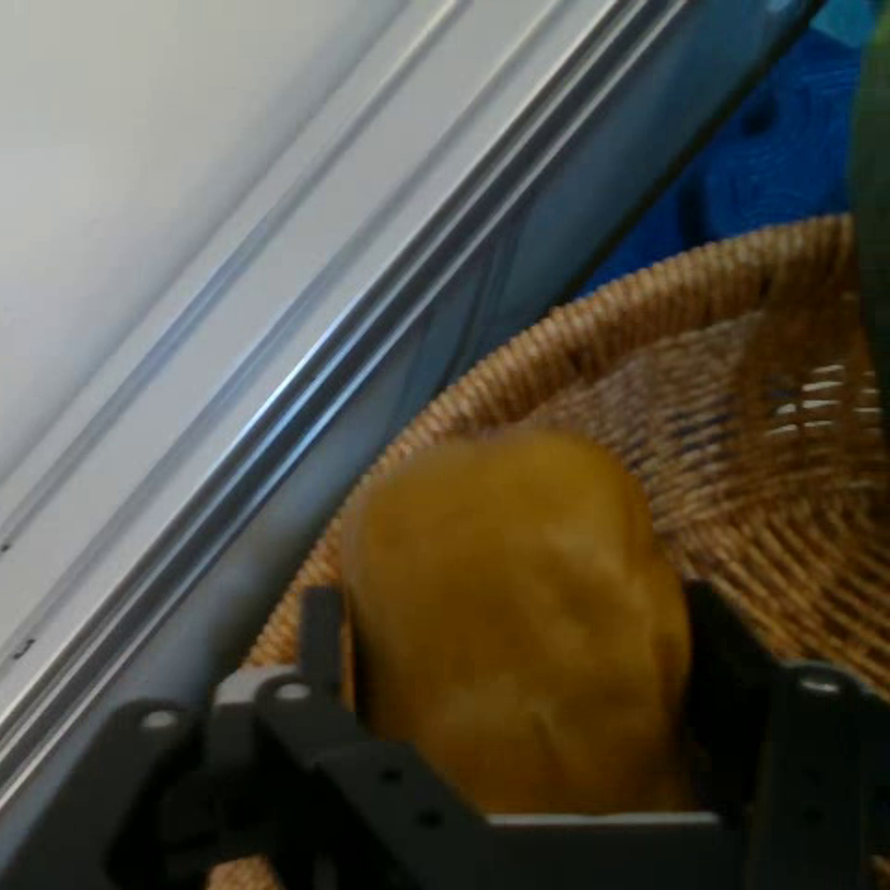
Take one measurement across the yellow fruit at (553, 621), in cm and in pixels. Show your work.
Actual span ≈ 4.8 cm
Edge pixels: (354, 632), (687, 615)
Span in pixels = sqrt((687 - 354)^2 + (632 - 615)^2) = 333 px
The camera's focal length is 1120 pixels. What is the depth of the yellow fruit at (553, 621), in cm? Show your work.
Distance from the camera = focal length * actual span / span in pixels = 1120 * 4.8 / 333 = 16.1 cm
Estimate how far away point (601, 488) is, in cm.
16.1
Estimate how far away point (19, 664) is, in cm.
38.0
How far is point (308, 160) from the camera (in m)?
0.402
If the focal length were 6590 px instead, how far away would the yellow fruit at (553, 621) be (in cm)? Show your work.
Distance from the camera = focal length * actual span / span in pixels = 6590 * 4.8 / 333 = 95.0 cm
